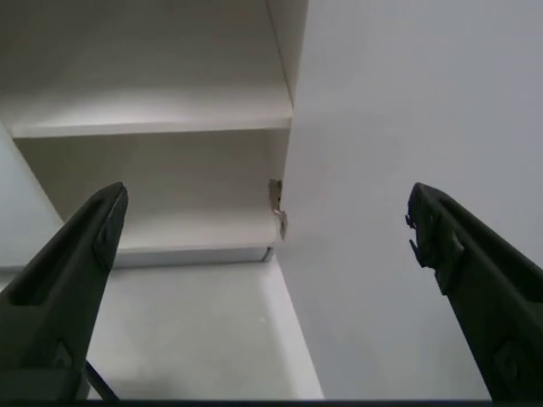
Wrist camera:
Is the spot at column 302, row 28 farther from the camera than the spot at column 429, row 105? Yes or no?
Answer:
Yes.
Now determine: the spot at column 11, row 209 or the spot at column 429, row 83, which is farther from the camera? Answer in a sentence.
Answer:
In this photo, of the spot at column 11, row 209 and the spot at column 429, row 83, the more distant one is the spot at column 11, row 209.
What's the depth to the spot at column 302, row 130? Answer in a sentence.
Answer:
The distance from the camera to the spot at column 302, row 130 is 16.8 in.
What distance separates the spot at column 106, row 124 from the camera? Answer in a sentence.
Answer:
The z-distance from the camera to the spot at column 106, row 124 is 17.5 in.
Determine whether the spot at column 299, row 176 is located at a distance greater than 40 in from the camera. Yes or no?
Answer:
No.
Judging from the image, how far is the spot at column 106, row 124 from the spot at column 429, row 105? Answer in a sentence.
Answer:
The distance from the spot at column 106, row 124 to the spot at column 429, row 105 is 14.9 in.
